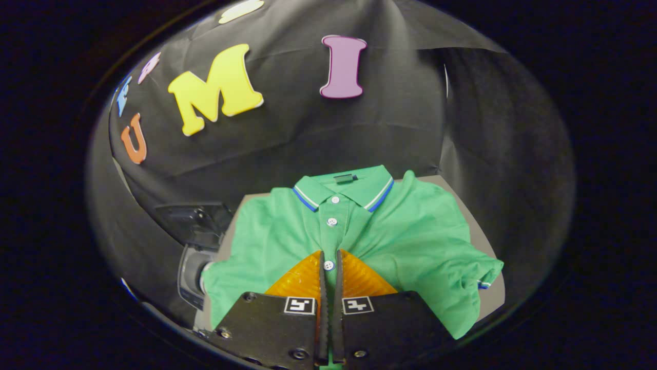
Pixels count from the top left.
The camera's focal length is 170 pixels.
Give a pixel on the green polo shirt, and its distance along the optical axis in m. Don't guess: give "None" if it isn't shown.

(410, 241), 0.142 m

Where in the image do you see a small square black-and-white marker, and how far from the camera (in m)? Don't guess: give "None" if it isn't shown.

(300, 305), 0.058 m

